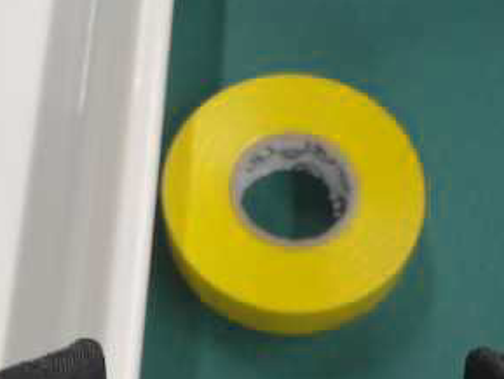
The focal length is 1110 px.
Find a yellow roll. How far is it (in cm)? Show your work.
Pixel: (286, 121)
Edge pixels: (293, 75), (293, 334)
Span in the image = 334 - 75 = 259 px
Physical span ~ 7.6 cm
Distance from the camera = focal length * physical span / span in the image = 1110 * 7.6 / 259 = 32.6 cm
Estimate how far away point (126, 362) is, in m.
0.26
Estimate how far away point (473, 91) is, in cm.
34.6
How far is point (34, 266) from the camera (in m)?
0.32
